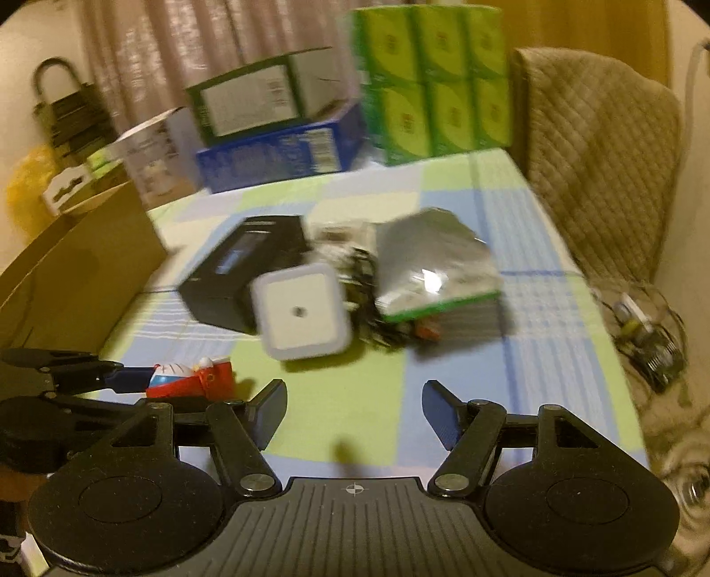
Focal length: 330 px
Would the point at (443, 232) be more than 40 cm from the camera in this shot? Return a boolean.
False
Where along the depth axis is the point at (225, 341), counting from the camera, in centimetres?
28.6 cm
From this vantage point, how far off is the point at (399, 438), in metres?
0.193 m
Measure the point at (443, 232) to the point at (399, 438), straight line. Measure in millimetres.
151 mm
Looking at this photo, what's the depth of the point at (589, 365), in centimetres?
19.4 cm
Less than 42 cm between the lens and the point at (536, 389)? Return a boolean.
True
